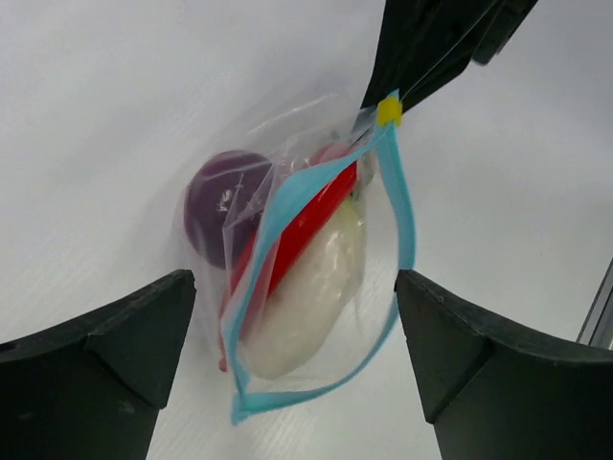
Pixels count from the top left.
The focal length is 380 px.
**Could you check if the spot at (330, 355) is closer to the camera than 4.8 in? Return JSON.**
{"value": false}

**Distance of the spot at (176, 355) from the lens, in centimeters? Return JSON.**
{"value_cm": 13.2}

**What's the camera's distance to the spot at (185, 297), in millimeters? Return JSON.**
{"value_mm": 141}

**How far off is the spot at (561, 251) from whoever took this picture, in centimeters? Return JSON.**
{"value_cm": 39.2}

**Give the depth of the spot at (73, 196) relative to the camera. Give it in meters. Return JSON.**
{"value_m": 0.273}

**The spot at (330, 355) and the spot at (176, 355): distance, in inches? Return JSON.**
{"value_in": 7.5}

